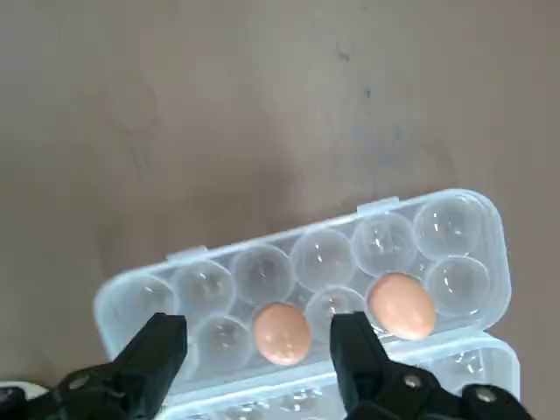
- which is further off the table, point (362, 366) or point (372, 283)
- point (362, 366)
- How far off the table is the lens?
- 0.274 metres
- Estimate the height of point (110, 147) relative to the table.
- 0.000 metres
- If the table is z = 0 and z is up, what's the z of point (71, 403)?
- 0.202 metres
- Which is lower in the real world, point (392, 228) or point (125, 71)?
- point (125, 71)
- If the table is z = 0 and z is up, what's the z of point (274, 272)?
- 0.017 metres
